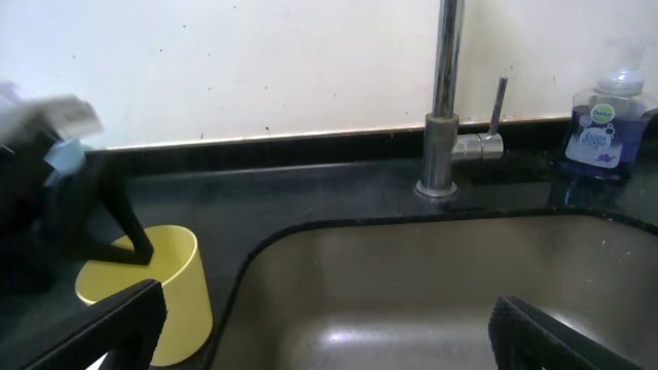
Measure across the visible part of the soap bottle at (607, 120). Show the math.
Actual size ≈ 18.6 cm
Endpoints: (586, 175), (637, 47)
Size in pixels = sqrt((637 - 586)^2 + (175 - 47)^2) = 138 px
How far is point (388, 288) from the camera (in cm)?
43.2
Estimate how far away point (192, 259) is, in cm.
22.8
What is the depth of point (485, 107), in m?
0.477
